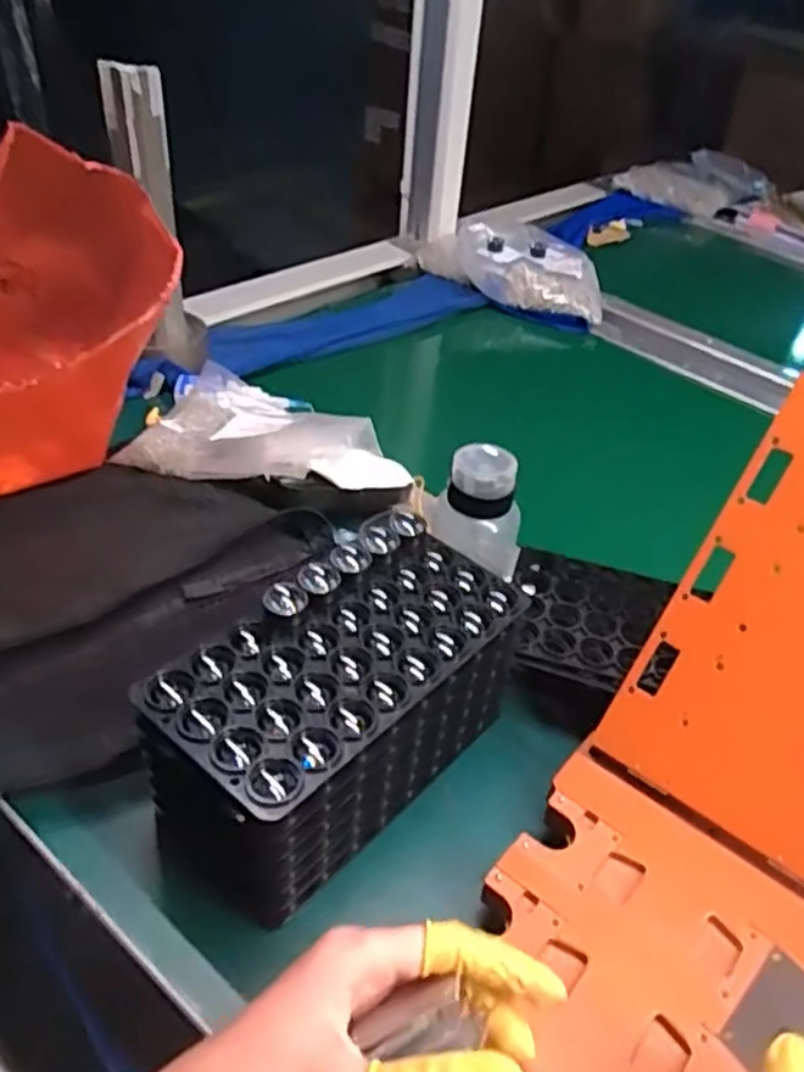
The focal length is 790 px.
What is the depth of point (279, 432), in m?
0.646
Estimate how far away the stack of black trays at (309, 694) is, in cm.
43.4
